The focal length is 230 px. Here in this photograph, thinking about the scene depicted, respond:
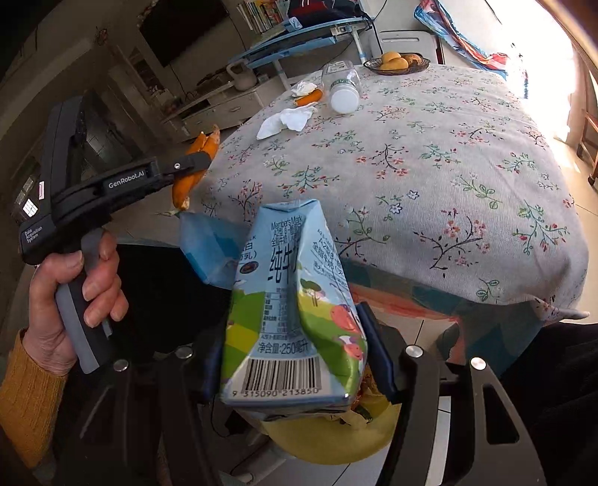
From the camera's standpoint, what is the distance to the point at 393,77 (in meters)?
0.315

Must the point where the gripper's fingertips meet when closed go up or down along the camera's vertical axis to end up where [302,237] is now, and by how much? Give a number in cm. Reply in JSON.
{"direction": "up", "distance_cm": 4.3}

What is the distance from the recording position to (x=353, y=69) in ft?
0.831

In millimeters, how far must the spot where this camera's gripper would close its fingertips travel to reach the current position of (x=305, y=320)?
49

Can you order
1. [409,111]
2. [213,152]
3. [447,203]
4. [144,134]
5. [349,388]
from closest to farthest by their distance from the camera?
[349,388], [447,203], [213,152], [409,111], [144,134]

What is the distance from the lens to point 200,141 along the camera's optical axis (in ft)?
0.605

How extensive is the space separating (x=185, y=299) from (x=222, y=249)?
0.113 metres

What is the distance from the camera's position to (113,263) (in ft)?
0.445

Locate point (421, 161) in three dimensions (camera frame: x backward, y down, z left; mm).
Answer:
(-165, -76, -103)

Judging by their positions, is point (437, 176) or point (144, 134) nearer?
point (437, 176)

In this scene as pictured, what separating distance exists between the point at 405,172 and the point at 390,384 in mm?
157

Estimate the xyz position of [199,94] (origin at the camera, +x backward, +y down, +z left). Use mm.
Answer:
(-1544, -1389, 885)

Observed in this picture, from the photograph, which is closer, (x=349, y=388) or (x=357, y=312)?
(x=349, y=388)

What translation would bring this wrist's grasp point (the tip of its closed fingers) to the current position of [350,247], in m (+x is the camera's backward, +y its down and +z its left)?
(-0.055, -0.039, -0.040)

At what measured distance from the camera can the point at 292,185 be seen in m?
0.203

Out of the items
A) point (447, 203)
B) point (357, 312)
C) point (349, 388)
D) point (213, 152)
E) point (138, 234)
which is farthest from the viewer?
point (138, 234)

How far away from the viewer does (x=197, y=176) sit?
0.595 feet

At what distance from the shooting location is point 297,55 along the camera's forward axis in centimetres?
116.2

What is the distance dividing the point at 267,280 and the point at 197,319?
1.104ft

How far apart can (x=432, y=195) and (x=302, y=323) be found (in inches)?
5.05

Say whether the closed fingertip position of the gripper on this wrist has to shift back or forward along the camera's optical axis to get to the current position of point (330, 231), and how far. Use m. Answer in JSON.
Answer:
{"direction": "forward", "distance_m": 0.054}

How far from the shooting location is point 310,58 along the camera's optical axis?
1.155 m

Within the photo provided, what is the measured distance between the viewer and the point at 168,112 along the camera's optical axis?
1920mm

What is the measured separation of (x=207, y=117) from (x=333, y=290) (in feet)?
6.943

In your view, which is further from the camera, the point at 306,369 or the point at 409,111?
the point at 409,111

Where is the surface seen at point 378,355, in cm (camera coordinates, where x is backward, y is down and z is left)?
(-7.8, 4.0, -3.0)
